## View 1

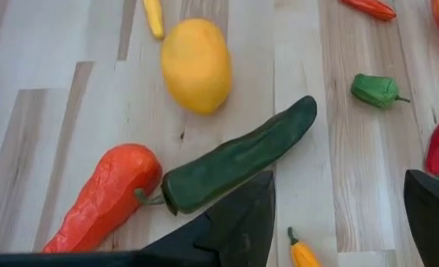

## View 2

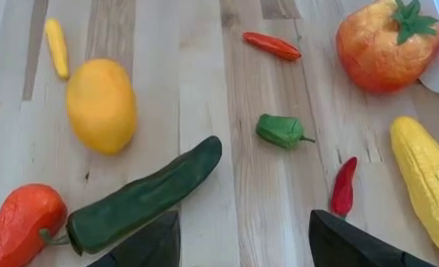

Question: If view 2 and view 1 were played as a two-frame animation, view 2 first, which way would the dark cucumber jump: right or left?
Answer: right

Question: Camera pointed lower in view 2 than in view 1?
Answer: no

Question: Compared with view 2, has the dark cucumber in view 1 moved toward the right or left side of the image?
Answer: right

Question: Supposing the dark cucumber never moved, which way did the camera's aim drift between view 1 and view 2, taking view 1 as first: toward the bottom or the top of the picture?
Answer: the top

